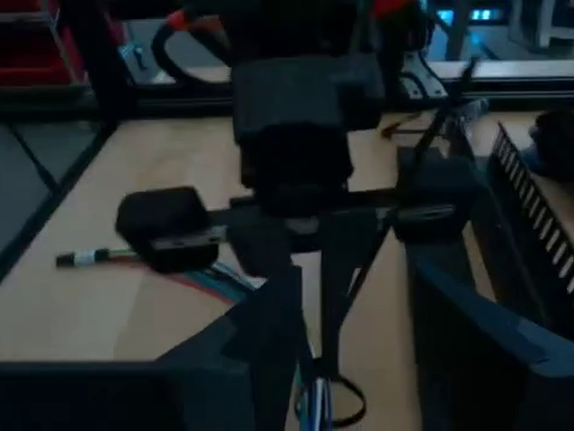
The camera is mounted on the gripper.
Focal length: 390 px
Distance from pixel x=526, y=351 to the strip at pixel x=374, y=249? Tell me briefly.
Answer:
They're about 14.7 cm apart.
Depth of the strip at pixel x=374, y=249 from the viewer? Tell me briefly.
Answer:
About 20.5 cm from the camera.
In this photo, does pixel x=526, y=351 lie less than 10 cm from the point the shot was taken from?
Answer:
yes
Using depth, how far is pixel x=517, y=46 from pixel x=78, y=228? Tell me briefly.
Answer:
269.3 cm
Camera distance of pixel x=569, y=74? Tell me briefly.
Answer:
I'd estimate 56.9 cm.
So how far is pixel x=252, y=371 from pixel x=569, y=74? Tell me briefly.
Answer:
They're about 72.1 cm apart.
Distance of pixel x=335, y=309 relative to pixel x=572, y=52? Tell me briefly.
Answer:
Somewhere around 263.7 cm.
